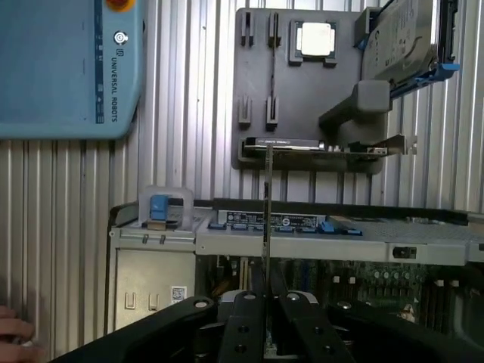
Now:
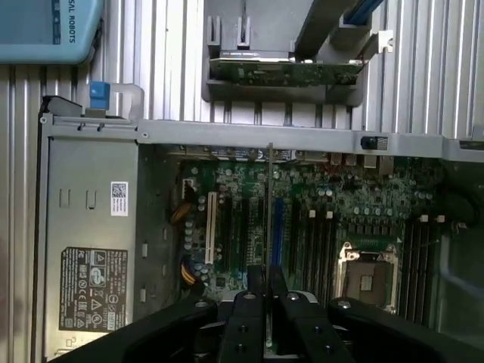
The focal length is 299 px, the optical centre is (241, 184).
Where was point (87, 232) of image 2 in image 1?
hidden
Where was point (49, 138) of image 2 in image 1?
[116, 249]
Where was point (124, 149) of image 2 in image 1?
[183, 258]
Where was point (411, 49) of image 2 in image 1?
[427, 120]
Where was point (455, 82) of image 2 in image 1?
[468, 151]
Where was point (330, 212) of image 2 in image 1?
[352, 278]
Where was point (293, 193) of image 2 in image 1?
hidden
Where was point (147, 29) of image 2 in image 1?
[180, 102]
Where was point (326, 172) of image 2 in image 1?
hidden
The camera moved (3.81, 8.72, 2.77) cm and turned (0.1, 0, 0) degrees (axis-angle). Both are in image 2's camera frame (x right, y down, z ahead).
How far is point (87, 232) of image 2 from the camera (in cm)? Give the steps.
In image 1: hidden, so can't triangulate
Estimated depth ≈ 22.0 cm
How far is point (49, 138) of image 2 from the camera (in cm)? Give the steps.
In image 1: (116, 249)
Lens distortion: small
Corrected for the turn = (116, 249) rotated by (-0.1, 0, 0) degrees = (116, 250)
Disparity in y = 250 − 138 = 112 px
Pixels from centre = 250 − 184 = 66 px
Depth = (focal length × move down − pixels from centre × move ahead) ÷ disparity = (299 × 8.72 − 66 × 2.77) ÷ 112 = (2607.28 − 182.82) ÷ 112 = 2424.46 ÷ 112 = 21.6 cm
